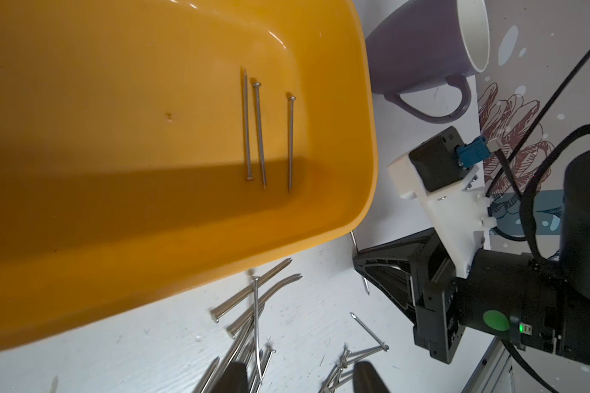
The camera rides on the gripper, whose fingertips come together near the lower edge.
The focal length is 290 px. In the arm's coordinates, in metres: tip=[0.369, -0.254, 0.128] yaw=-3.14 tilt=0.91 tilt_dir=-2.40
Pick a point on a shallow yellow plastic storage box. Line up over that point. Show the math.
Shallow yellow plastic storage box: at (78, 202)
Going straight down, the gripper lands at: (177, 311)
Error right in the image ≈ -0.052 m
Error up in the image ≈ 0.059 m
Image right, in the arm's axes = (cos(yaw), sin(yaw)) = (cos(-3.14), sin(-3.14)) = (-1.000, -0.002)
Image up, in the arm's axes = (-sin(yaw), cos(yaw)) = (0.002, -1.000)
Move = error right · image right + error up · image up = -0.052 · (-1.000, -0.002) + 0.059 · (0.002, -1.000) = (0.052, -0.059) m
Target = tip + move = (0.369, -0.254) + (0.052, -0.059) = (0.421, -0.313) m
Distance to move = √(0.052² + (-0.059)²) = 0.079 m
Lined up to begin with (within 0.02 m)? 0.079 ≥ 0.02, so no
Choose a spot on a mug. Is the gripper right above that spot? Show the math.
Mug: at (426, 47)
Going straight down, the gripper lands at: (177, 311)
Error right in the image ≈ 0.173 m
Error up in the image ≈ 0.198 m
Image right, in the arm's axes = (cos(yaw), sin(yaw)) = (cos(-3.14), sin(-3.14)) = (-1.000, -0.002)
Image up, in the arm's axes = (-sin(yaw), cos(yaw)) = (0.002, -1.000)
Move = error right · image right + error up · image up = 0.173 · (-1.000, -0.002) + 0.198 · (0.002, -1.000) = (-0.173, -0.198) m
Target = tip + move = (0.369, -0.254) + (-0.173, -0.198) = (0.196, -0.452) m
Distance to move = √((-0.173)² + (-0.198)²) = 0.263 m
Lined up (within 0.02 m)? 0.263 ≥ 0.02, so no
